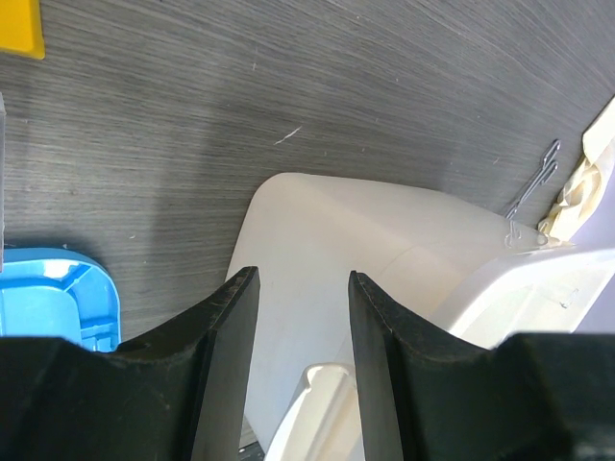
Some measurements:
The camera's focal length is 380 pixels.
**what depth is the spot at pixel (568, 319) at
[a] 0.201 m [b] 0.378 m**
[b] 0.378 m

**Is the separation between the spot at pixel (78, 205) and the camera under 0.3 m?
[a] Yes [b] No**
[a] Yes

**The spot at pixel (121, 151) — depth?
[a] 0.554 m [b] 0.211 m [c] 0.342 m**
[b] 0.211 m

**Please report the distance between the lens and the spot at pixel (305, 275).
[a] 0.427 m [b] 0.226 m [c] 0.120 m [d] 0.064 m**
[b] 0.226 m

**Which lies at a shorter distance from the camera: the spot at pixel (430, 126) or the spot at pixel (453, 24)?
[a] the spot at pixel (430, 126) [b] the spot at pixel (453, 24)**
[b] the spot at pixel (453, 24)

**Compute the norm of the vector from the spot at pixel (350, 18) to the spot at pixel (305, 275).
[a] 0.370 m [b] 0.180 m [c] 0.087 m**
[b] 0.180 m

**So is the spot at pixel (350, 18) further from the camera than 0.2 m, would you say?
[a] Yes [b] No**
[a] Yes

**Estimate the true distance between the spot at pixel (430, 126) and the spot at pixel (121, 151).
[a] 0.603 m [b] 0.283 m [c] 1.282 m**
[b] 0.283 m

